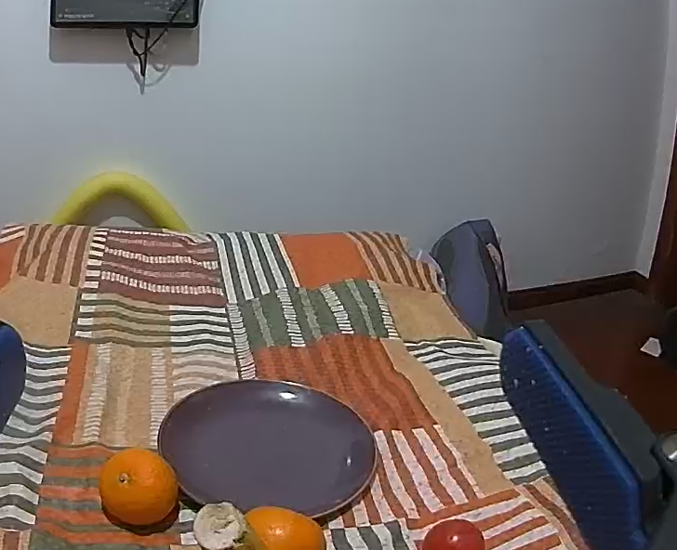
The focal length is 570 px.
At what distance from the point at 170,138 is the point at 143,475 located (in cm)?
127.0

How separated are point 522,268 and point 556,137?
50.1cm

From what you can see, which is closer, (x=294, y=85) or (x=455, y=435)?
(x=455, y=435)

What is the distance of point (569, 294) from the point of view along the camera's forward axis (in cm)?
222.4

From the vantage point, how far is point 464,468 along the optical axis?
1.722 ft

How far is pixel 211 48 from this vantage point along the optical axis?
4.750 ft

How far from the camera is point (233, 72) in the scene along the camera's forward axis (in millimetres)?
1493

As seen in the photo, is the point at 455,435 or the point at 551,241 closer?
the point at 455,435

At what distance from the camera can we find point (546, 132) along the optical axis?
6.237ft

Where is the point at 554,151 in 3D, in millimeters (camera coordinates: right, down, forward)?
(795, -415, 1946)

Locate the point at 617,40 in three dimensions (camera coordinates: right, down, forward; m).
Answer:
(1.092, -0.826, 1.863)

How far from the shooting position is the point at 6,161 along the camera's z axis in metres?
1.382

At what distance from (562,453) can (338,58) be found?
1.610 meters

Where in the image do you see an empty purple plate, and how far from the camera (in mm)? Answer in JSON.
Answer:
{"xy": [268, 448], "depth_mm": 519}

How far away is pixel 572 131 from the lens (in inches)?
76.38

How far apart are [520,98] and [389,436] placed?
1.569m

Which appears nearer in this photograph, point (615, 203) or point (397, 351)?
point (397, 351)

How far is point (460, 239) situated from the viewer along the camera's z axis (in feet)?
5.754
